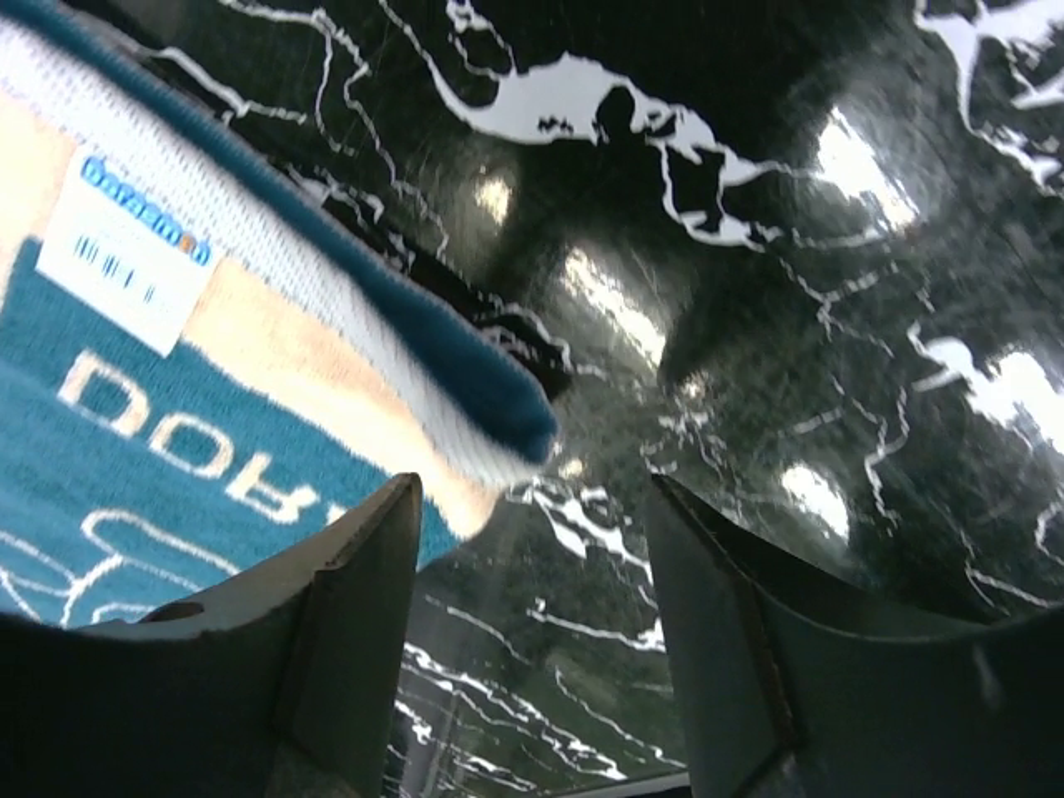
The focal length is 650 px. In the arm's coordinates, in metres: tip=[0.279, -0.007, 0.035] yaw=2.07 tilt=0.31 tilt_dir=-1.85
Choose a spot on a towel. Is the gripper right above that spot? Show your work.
Towel: pixel (168, 461)
Where the gripper would land: (541, 458)
Error right in the picture ≈ -0.118 m
Error up in the picture ≈ -0.026 m
Picture right, in the arm's axes = (cos(yaw), sin(yaw)) = (cos(2.07), sin(2.07)) = (-0.479, 0.878)
Picture up, in the arm's axes = (-sin(yaw), cos(yaw)) = (-0.878, -0.479)
Move = error right × picture right + error up × picture up = -0.118 × (-0.479, 0.878) + (-0.026) × (-0.878, -0.479) = (0.079, -0.091) m
Goal = tip + move = (0.279, -0.007) + (0.079, -0.091) = (0.358, -0.098) m
Length of the move = √(0.079² + (-0.091)²) = 0.121 m
Lined up (within 0.02 m)? 0.121 ≥ 0.02, so no
